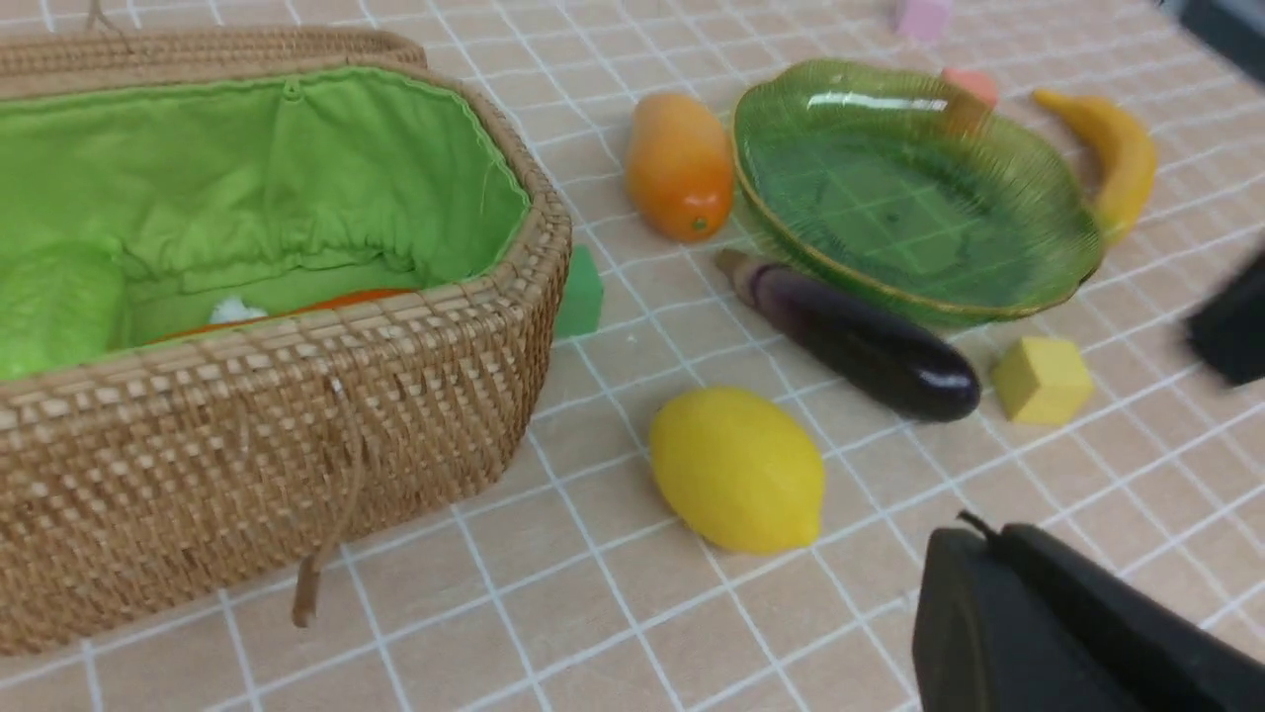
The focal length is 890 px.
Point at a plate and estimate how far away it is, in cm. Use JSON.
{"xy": [919, 189], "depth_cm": 65.4}
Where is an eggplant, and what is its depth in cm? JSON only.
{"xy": [860, 336], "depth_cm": 46.5}
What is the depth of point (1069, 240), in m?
0.600
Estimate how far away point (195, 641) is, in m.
0.348
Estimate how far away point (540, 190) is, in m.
0.365
